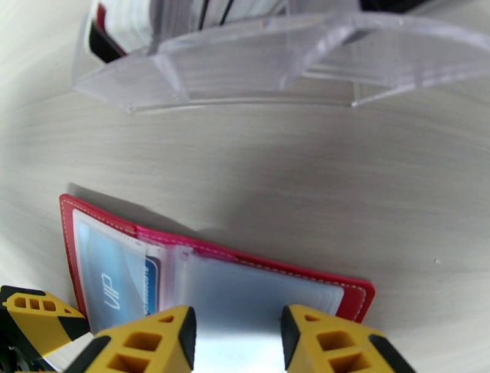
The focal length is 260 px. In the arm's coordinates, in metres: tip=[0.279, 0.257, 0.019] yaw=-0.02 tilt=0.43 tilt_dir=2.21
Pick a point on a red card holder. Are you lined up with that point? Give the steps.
Red card holder: pixel (358, 290)
Going straight down, the gripper lands at: (251, 313)
Gap right in the image ≈ 0.041 m
Gap up in the image ≈ 0.011 m
Image right, in the arm's axes = (cos(yaw), sin(yaw)) = (cos(-0.02), sin(-0.02)) = (1.000, -0.020)
Image up, in the arm's axes = (-sin(yaw), cos(yaw)) = (0.020, 1.000)
Move = gap right · image right + gap up · image up = 0.041 · (1.000, -0.020) + 0.011 · (0.020, 1.000) = (0.041, 0.010) m
Goal = tip + move = (0.279, 0.257) + (0.041, 0.010) = (0.320, 0.267) m
Length of the move = √(0.041² + 0.010²) = 0.042 m
Lined up (within 0.02 m)? 0.042 ≥ 0.02, so no
